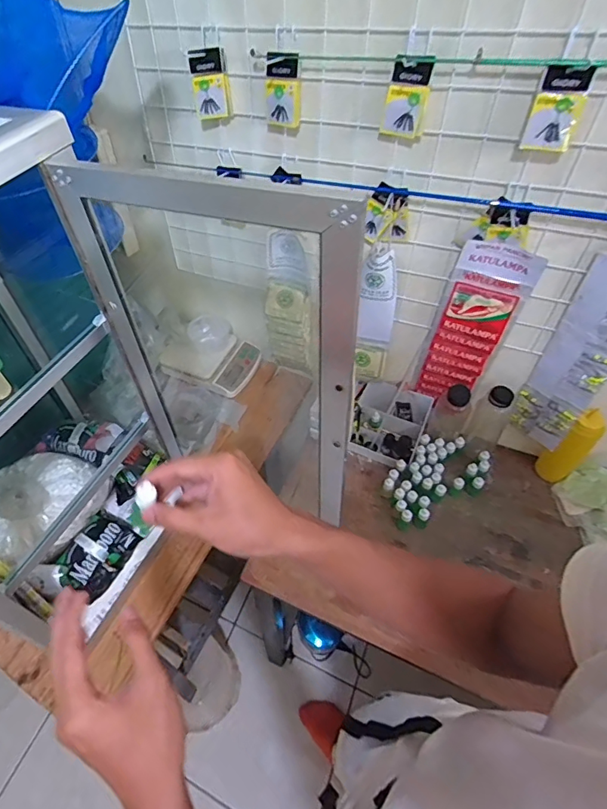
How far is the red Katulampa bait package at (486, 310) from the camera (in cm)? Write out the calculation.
Edges: (509, 246), (433, 399)
Physical size ≈ 30.7 cm
Size in the image = √((509 - 433)² + (399 - 246)²) = 171 px
Focal length ≈ 460 px
Distance from the camera = focal length × physical size / size in the image = 460 × 30.7 / 171 = 82.6 cm
